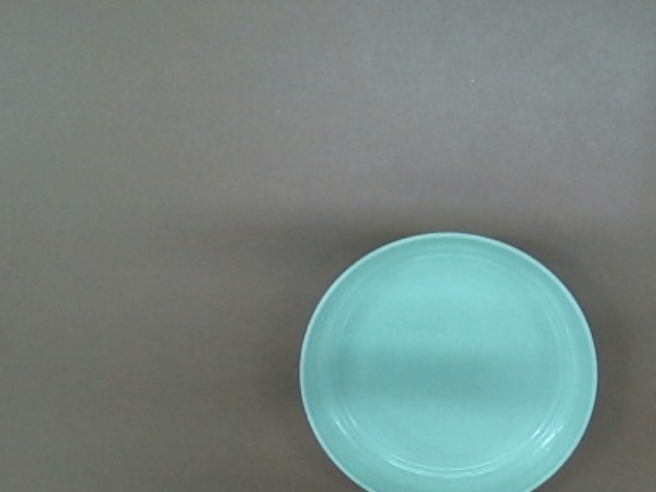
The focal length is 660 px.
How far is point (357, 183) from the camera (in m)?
0.436
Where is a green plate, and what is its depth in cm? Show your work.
Position in the image: (447, 362)
Edge pixels: (301, 373), (595, 373)
Apparent size = 595 - 301 = 294 px
True size ≈ 19.6 cm
Distance = focal length × true size / apparent size = 660 × 19.6 / 294 = 44.0 cm
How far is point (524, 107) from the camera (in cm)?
42.1
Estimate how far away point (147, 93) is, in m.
0.429
